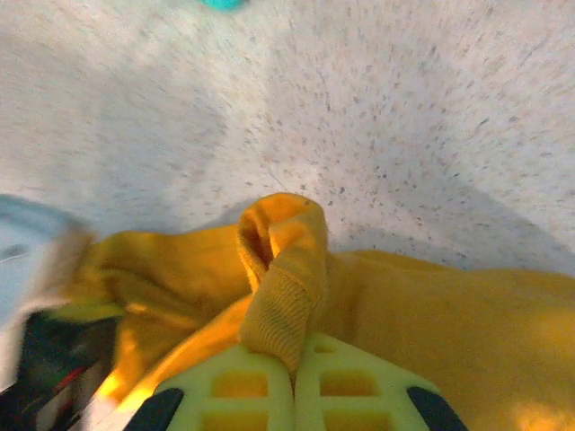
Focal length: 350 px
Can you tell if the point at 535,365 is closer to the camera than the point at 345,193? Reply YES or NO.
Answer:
YES
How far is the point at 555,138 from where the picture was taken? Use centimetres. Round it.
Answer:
22
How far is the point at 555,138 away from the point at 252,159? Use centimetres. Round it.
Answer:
20
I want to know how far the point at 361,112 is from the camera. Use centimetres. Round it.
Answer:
25
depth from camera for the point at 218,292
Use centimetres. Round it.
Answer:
24
